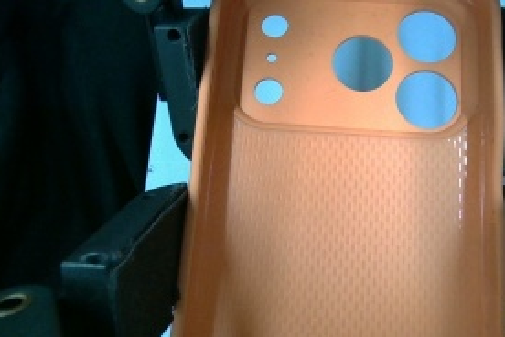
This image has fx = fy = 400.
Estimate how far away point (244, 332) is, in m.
0.084
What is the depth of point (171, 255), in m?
0.078
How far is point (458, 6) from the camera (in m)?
0.100
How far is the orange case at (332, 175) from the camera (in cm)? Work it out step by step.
Actual size ~ 6.6 cm
Endpoints: (193, 175), (500, 175)
Size in pixels = 500 - 193 = 307 px
Depth = focal length * actual size / size in pixels = 400 * 6.6 / 307 = 8.6 cm
